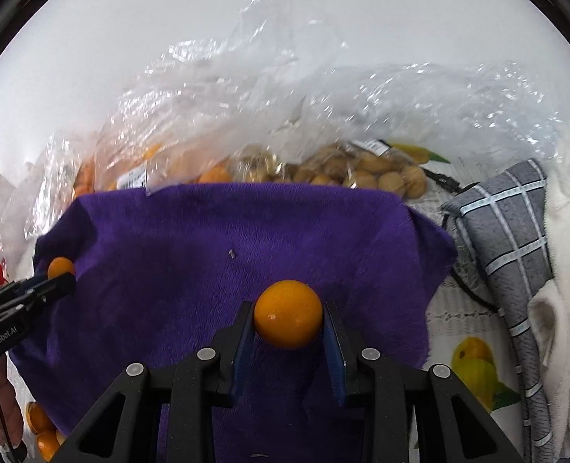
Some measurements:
Q: Depth estimate for the towel near 225,236, please. Answer in centimeters.
A: 17.4 centimeters
Q: Distance, the towel near 225,236 to the spot at pixel 350,184 (centimeters)?
A: 10.0 centimeters
Q: How much larger is the depth of the spot at pixel 457,243 than that of the spot at pixel 276,331 (centimeters)?
A: 4.5 centimeters
Q: Looking at this photo, what's the depth of the spot at pixel 271,357 (centimeters)?
A: 11.8 centimeters
Q: Using depth, how far is the spot at pixel 271,357 from the spot at pixel 314,349 (centimeters)?
A: 2.4 centimeters
Q: Work out how far the spot at pixel 350,184 is from the camera's viewpoint. Answer in centimeters.
A: 17.1 centimeters
